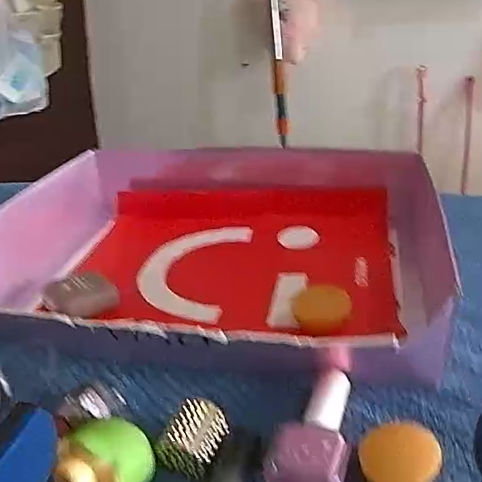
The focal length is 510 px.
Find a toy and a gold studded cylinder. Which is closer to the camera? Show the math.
Toy: at (103, 465), depth: about 19.7 cm
Gold studded cylinder: at (190, 443), depth: about 21.9 cm
Depths: 19.7 < 21.9
Closer to the camera: toy
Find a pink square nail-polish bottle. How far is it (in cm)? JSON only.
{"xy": [305, 461], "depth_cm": 20.9}
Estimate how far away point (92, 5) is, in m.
1.454
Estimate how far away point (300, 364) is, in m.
0.267
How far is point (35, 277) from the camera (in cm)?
39.2
